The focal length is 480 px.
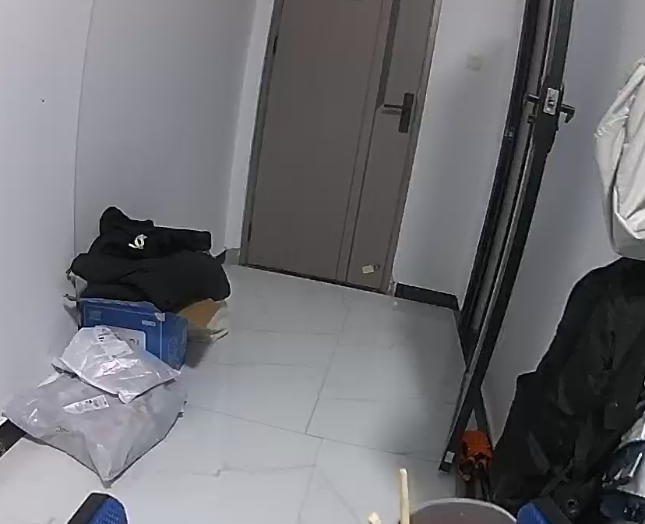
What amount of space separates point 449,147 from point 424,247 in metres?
0.569

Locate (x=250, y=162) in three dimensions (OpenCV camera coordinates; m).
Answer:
(-0.391, -0.560, 2.617)

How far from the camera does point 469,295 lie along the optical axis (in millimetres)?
2440

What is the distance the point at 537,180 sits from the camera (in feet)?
3.210

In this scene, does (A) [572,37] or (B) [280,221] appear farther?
(B) [280,221]

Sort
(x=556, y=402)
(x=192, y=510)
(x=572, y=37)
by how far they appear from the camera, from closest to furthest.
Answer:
1. (x=556, y=402)
2. (x=192, y=510)
3. (x=572, y=37)

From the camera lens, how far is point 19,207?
101.0cm

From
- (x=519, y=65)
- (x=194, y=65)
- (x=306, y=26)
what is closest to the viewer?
(x=194, y=65)

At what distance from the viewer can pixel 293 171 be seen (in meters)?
2.641

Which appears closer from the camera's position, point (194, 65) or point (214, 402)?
point (214, 402)

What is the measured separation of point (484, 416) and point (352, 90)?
1.805 meters

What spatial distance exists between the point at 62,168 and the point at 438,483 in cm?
133.3

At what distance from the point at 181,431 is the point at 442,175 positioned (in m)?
1.887

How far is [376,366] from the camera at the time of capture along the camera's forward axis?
1811mm

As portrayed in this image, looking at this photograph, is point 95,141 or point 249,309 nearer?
point 95,141

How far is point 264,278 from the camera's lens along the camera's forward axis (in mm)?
2613

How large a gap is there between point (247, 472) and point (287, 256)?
1746 mm

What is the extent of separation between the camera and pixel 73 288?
1.298 m

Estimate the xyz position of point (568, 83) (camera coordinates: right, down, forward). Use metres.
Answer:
(0.632, -0.503, 1.094)

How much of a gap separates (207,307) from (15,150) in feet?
2.567

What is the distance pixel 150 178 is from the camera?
1713 mm

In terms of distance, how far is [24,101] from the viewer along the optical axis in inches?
37.31

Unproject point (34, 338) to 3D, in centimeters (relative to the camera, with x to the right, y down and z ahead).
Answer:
(-78.1, 17.1, 112.8)
